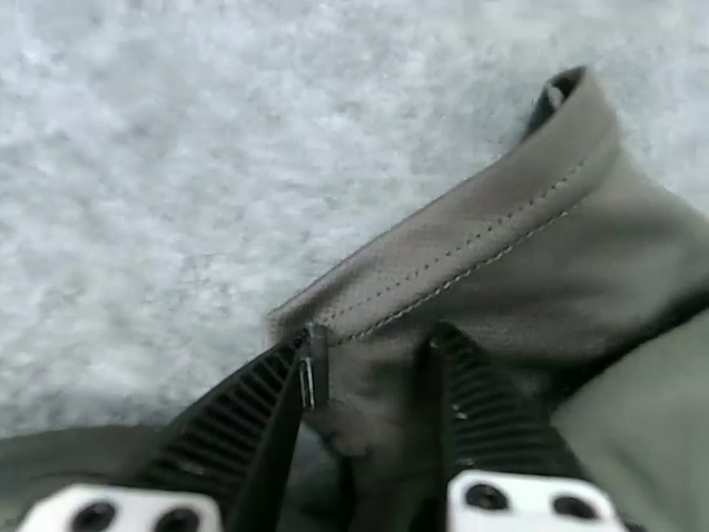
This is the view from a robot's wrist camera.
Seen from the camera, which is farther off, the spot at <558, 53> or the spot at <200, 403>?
the spot at <558, 53>
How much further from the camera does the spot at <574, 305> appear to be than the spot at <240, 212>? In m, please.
0.020 metres
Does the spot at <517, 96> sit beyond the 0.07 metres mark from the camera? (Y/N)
Y
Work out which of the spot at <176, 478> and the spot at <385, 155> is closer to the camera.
the spot at <176, 478>
